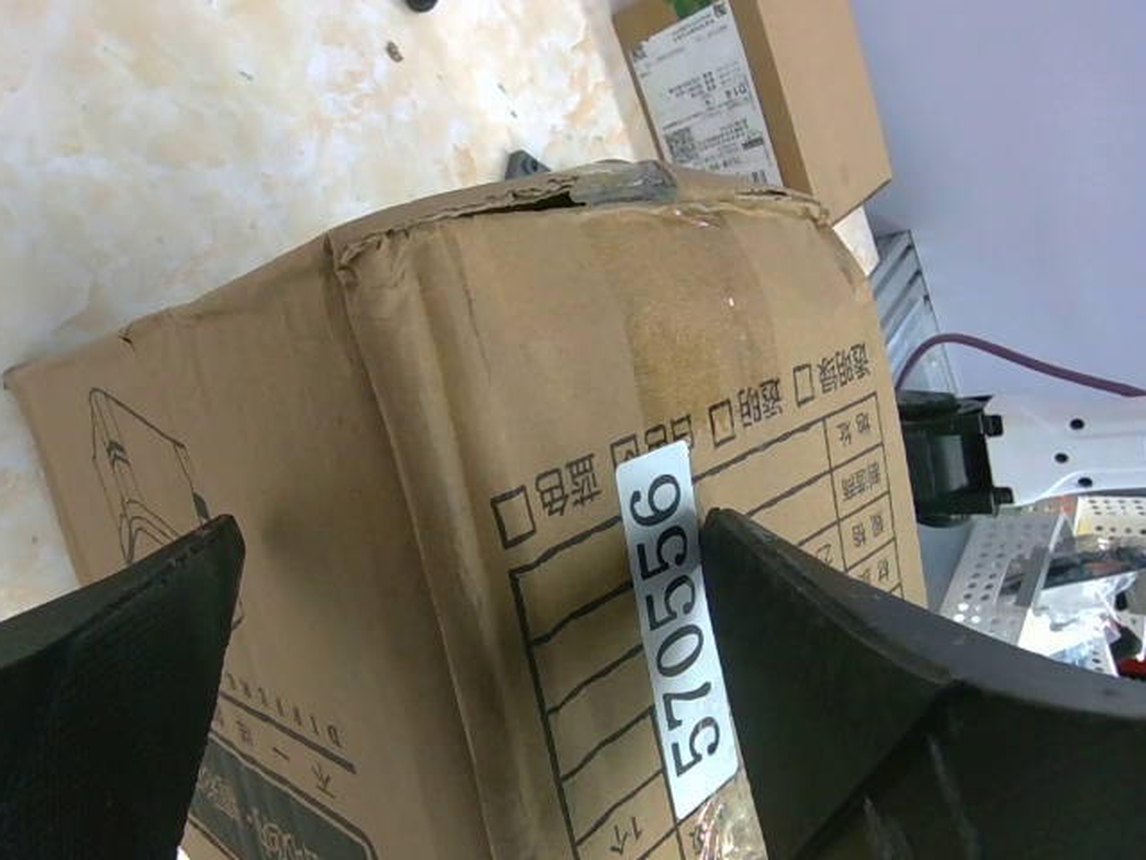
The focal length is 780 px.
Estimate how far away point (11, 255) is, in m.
0.287
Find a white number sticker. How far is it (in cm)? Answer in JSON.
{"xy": [654, 482], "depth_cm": 13.8}
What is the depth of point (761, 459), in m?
0.159
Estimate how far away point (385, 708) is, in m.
0.138
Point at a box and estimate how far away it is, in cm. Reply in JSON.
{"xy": [749, 72], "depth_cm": 46.2}
